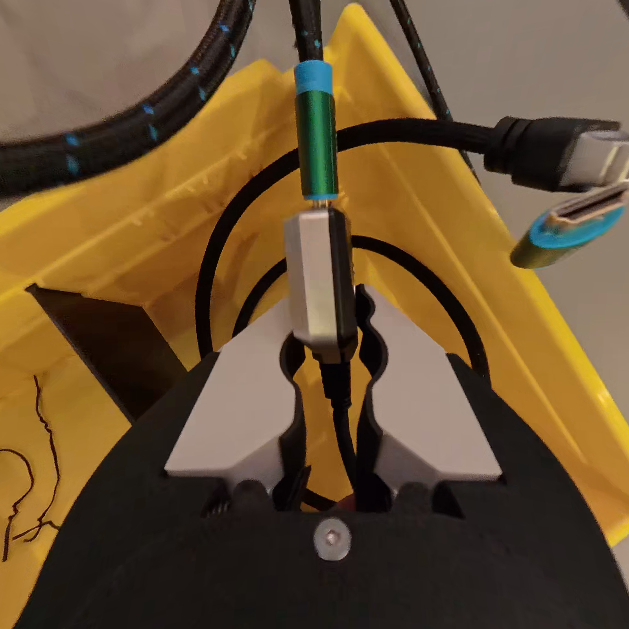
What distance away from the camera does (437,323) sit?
174mm

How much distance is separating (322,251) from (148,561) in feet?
0.242

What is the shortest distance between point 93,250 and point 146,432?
3.31 inches

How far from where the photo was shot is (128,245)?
13.2cm

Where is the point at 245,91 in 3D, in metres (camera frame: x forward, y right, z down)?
(0.099, -0.020, -0.068)

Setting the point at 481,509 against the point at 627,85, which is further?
the point at 627,85

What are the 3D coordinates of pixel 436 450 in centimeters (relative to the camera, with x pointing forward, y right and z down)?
(6.5, 2.6, 2.9)

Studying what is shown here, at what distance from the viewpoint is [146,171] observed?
0.105 meters

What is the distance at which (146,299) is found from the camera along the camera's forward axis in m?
0.186

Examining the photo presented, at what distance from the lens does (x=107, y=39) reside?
19.7 centimetres

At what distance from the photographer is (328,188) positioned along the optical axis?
0.092 meters

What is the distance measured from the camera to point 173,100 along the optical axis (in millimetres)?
65

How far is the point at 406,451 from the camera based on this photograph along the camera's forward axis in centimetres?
6.5

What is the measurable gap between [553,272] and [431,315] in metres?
0.108

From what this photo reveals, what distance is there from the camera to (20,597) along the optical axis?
0.175 meters

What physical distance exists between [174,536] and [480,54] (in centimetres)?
29.3

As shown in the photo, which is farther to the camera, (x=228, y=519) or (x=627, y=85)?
(x=627, y=85)

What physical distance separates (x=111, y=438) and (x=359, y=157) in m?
0.206

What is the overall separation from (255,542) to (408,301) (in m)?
0.163

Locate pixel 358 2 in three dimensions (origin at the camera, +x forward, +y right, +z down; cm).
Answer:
(20.5, 2.9, -19.9)

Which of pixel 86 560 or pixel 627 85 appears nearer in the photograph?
pixel 86 560
